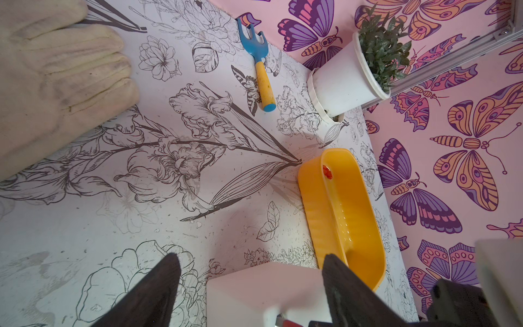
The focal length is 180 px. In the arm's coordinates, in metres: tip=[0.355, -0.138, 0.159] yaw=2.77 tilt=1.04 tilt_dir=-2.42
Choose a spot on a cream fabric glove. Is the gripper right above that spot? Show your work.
Cream fabric glove: at (68, 86)
Going straight down, the gripper lands at: (171, 253)
Error right in the picture ~ -0.124 m
Error up in the picture ~ 0.142 m
Picture right, in the arm's axes = (cos(yaw), sin(yaw)) = (cos(2.77), sin(2.77)) = (-0.932, 0.363)
Picture up, in the arm's axes = (-sin(yaw), cos(yaw)) = (-0.363, -0.932)
Move = error right * picture right + error up * picture up = -0.124 * (-0.932, 0.363) + 0.142 * (-0.363, -0.932) = (0.064, -0.177) m
New position = tip + move = (0.355, -0.138) + (0.064, -0.177) = (0.419, -0.315) m
Length of the move = sqrt(0.064**2 + (-0.177)**2) = 0.188 m
Lined up (within 0.02 m)? 0.188 >= 0.02, so no
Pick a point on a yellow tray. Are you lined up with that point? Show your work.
Yellow tray: at (360, 252)
Going straight down, the gripper lands at: (171, 253)
Error right in the picture ~ 0.403 m
Error up in the picture ~ -0.008 m
Picture right, in the arm's axes = (cos(yaw), sin(yaw)) = (cos(2.77), sin(2.77)) = (-0.932, 0.363)
Picture up, in the arm's axes = (-sin(yaw), cos(yaw)) = (-0.363, -0.932)
Move = error right * picture right + error up * picture up = 0.403 * (-0.932, 0.363) + (-0.008) * (-0.363, -0.932) = (-0.373, 0.154) m
New position = tip + move = (0.355, -0.138) + (-0.373, 0.154) = (-0.018, 0.016) m
Length of the move = sqrt((-0.373)**2 + 0.154**2) = 0.404 m
Lined up (within 0.02 m)? 0.404 >= 0.02, so no
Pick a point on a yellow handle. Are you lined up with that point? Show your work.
Yellow handle: at (264, 84)
Going straight down, the gripper lands at: (171, 253)
Error right in the picture ~ 0.122 m
Error up in the picture ~ 0.279 m
Picture right, in the arm's axes = (cos(yaw), sin(yaw)) = (cos(2.77), sin(2.77)) = (-0.932, 0.363)
Picture up, in the arm's axes = (-sin(yaw), cos(yaw)) = (-0.363, -0.932)
Move = error right * picture right + error up * picture up = 0.122 * (-0.932, 0.363) + 0.279 * (-0.363, -0.932) = (-0.215, -0.216) m
New position = tip + move = (0.355, -0.138) + (-0.215, -0.216) = (0.140, -0.354) m
Length of the move = sqrt((-0.215)**2 + (-0.216)**2) = 0.305 m
Lined up (within 0.02 m)? 0.305 >= 0.02, so no
